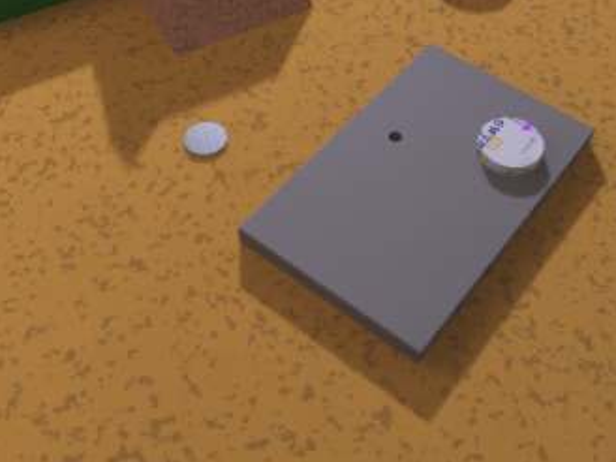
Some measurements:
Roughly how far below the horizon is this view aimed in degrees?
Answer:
56°
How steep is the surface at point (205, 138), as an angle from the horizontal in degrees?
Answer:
0°
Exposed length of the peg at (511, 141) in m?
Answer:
0.007 m
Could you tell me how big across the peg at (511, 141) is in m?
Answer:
0.033 m
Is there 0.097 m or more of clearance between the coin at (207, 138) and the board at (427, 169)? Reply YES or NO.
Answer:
NO
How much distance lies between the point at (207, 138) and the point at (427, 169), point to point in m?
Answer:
0.118 m
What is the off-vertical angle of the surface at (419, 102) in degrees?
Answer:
90°
